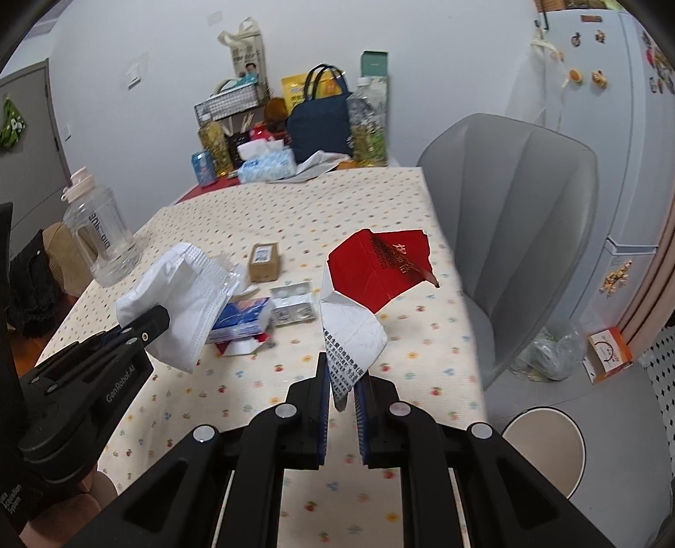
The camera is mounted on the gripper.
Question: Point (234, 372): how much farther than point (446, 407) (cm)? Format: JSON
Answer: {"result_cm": 4.7}

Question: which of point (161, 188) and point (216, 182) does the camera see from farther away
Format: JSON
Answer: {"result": "point (161, 188)"}

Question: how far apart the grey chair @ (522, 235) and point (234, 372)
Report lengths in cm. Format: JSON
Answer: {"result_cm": 56.3}

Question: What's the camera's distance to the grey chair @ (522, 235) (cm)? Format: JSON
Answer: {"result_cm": 46.0}

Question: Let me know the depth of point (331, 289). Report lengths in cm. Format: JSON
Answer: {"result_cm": 11.2}

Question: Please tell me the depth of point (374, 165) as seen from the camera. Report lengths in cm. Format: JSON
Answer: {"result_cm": 61.4}

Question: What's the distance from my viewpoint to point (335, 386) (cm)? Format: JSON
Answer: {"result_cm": 9.7}

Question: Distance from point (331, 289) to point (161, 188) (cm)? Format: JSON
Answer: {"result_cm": 136.1}

